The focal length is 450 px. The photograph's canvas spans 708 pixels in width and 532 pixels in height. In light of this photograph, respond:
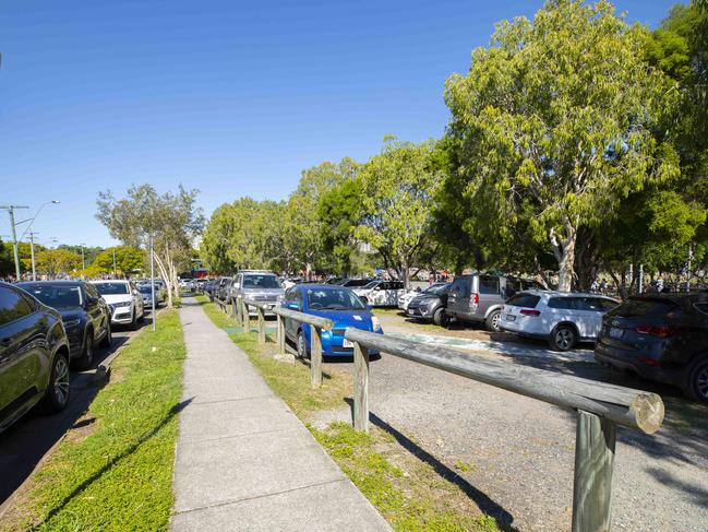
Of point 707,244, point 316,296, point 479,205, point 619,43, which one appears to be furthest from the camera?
point 707,244

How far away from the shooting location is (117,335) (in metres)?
13.6

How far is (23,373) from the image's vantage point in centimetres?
455

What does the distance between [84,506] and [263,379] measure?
148 inches

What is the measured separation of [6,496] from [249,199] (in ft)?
181

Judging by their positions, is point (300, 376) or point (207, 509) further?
point (300, 376)

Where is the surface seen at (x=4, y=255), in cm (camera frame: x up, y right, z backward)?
(150, -4812, -6147)

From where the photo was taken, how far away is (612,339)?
734 cm

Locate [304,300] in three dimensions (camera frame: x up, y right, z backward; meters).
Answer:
(-0.76, -1.07, -9.73)

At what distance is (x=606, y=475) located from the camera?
215 centimetres

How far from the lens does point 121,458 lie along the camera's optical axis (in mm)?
4066

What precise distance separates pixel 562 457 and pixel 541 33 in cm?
1273

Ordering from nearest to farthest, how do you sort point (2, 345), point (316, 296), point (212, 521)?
point (212, 521) → point (2, 345) → point (316, 296)

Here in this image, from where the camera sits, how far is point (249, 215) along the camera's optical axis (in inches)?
1960

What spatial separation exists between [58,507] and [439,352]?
3.11 meters

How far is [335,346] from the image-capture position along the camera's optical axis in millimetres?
8578

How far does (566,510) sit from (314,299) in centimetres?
709

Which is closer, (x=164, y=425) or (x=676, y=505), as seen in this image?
(x=676, y=505)

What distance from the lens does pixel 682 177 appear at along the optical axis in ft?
44.1

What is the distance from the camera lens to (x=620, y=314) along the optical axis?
744 cm

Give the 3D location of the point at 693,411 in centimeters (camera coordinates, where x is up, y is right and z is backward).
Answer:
(-197, 460, -605)

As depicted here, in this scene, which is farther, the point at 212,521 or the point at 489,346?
the point at 489,346

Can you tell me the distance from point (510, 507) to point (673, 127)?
984 cm
